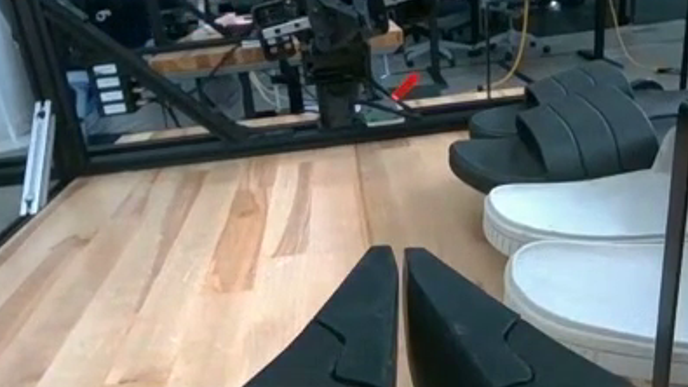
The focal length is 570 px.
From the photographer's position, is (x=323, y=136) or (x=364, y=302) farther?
(x=323, y=136)

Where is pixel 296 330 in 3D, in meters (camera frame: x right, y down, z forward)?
(-0.032, 0.094, 0.397)

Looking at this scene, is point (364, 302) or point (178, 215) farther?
point (178, 215)

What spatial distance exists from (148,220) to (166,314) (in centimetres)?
19.2

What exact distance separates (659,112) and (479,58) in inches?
178.06

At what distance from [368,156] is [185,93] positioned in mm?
250

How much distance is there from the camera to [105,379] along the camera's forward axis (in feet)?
1.225

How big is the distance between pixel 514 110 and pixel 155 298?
36.5 centimetres

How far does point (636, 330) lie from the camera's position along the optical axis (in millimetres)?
287

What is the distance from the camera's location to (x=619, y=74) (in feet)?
1.650

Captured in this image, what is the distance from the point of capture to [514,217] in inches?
14.36

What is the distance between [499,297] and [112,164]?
0.556 m

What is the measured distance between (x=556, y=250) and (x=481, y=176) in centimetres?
9.2

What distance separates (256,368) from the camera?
366 millimetres

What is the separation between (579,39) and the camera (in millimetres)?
4586

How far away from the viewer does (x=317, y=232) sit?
0.529 metres

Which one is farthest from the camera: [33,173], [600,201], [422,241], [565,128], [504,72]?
[504,72]

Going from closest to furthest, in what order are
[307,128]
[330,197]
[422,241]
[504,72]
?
[422,241] < [330,197] < [307,128] < [504,72]

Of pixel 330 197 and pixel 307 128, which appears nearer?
pixel 330 197

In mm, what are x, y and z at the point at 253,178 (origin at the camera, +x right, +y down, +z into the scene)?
(-107, -18, 681)

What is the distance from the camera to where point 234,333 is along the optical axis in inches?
15.83

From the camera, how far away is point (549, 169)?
40.1cm

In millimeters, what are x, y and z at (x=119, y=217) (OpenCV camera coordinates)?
(-242, 25, 620)
